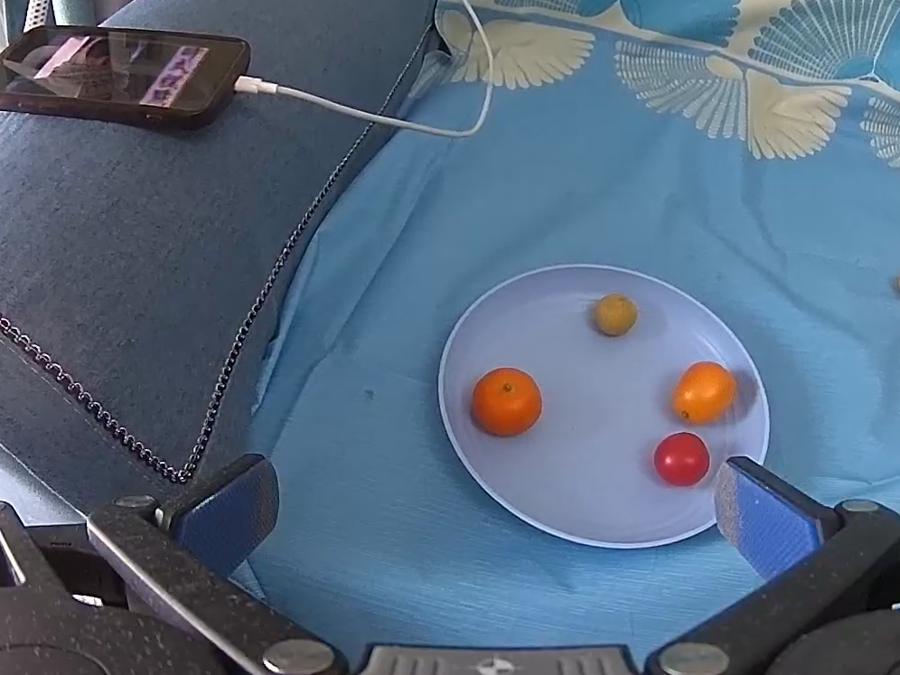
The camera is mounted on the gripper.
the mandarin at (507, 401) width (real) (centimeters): 3.8
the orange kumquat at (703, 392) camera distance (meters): 0.373
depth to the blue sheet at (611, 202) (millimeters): 510
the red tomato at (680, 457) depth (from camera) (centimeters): 34.7
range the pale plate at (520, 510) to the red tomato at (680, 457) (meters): 0.090
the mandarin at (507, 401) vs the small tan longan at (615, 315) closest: mandarin
